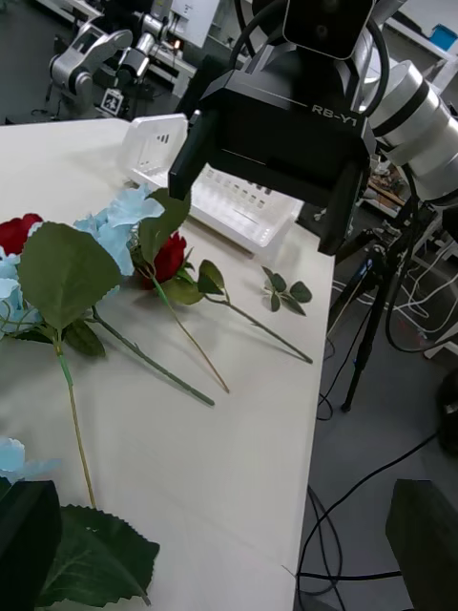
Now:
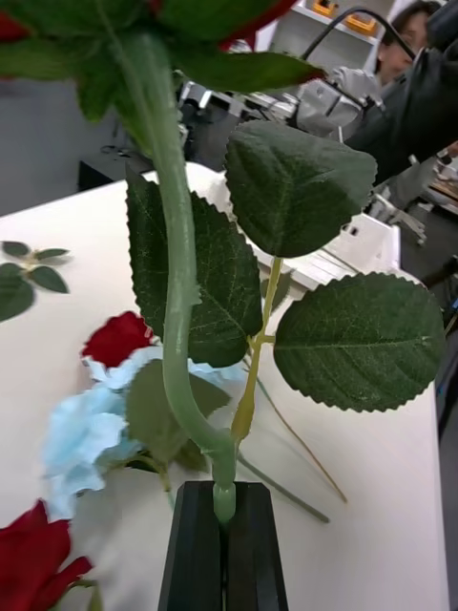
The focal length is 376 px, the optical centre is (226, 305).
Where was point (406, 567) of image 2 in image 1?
[275, 439]
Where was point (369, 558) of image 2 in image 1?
[244, 432]
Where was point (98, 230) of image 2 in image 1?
[14, 160]
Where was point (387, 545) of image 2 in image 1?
[261, 424]
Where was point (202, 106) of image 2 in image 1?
[139, 74]
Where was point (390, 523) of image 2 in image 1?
[267, 410]
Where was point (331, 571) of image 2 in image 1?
[209, 437]
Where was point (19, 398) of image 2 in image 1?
out of view
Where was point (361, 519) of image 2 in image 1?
[241, 405]
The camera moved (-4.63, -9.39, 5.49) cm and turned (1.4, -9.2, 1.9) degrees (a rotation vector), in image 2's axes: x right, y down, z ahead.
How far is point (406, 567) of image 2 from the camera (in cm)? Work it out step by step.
Same point in image 1: (275, 439)
Lens distortion: small
With the camera's turn undone = (275, 439) rotated by (-1.4, 9.2, -1.9) degrees = (344, 452)
Parallax in y = 452 - 567 = -115 px
Pixels from centre = 452 - 305 = 147 px
Depth = (focal length * move down - pixels from centre * move ahead) / parallax = (376 * (-9.39) - 147 * 5.49) / (-115) = (-3530.64 - 807.03) / (-115) = -4337.67 / (-115) = 37.7 cm
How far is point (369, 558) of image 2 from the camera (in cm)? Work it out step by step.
Same point in image 1: (244, 432)
Lens distortion: too large to triangulate
Depth ~ 36.2 cm
